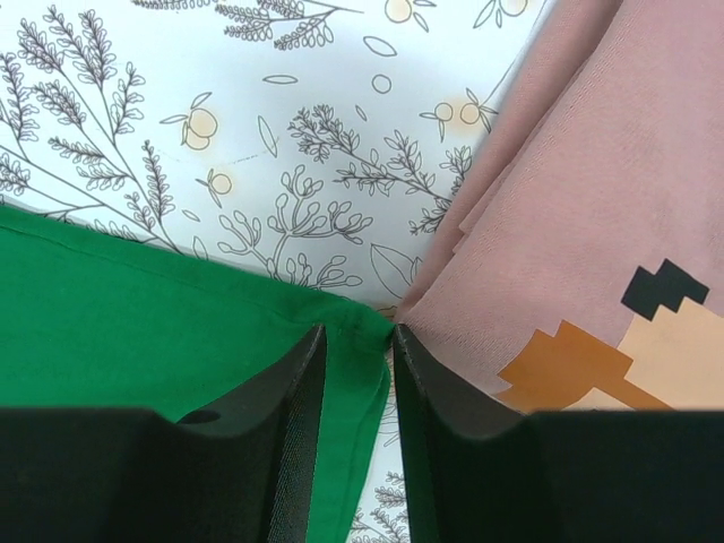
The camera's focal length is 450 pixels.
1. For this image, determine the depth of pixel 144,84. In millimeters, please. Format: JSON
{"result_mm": 143}
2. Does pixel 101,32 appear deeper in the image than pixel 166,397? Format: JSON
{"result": false}
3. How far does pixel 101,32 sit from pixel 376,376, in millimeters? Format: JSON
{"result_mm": 149}
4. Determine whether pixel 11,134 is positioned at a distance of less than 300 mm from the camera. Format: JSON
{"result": true}
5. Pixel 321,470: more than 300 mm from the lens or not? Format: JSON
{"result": false}
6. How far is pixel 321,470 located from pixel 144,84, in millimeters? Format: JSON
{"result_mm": 160}
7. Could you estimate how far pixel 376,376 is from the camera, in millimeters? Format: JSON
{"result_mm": 173}
